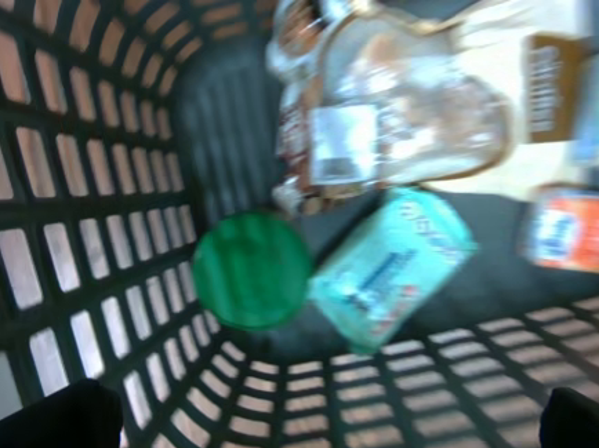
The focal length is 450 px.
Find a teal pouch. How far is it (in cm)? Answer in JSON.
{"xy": [410, 246], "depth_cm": 30.6}
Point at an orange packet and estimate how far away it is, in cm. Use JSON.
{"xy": [588, 239], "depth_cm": 30.9}
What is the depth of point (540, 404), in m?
0.229
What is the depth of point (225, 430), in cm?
24.3
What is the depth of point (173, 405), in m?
0.225
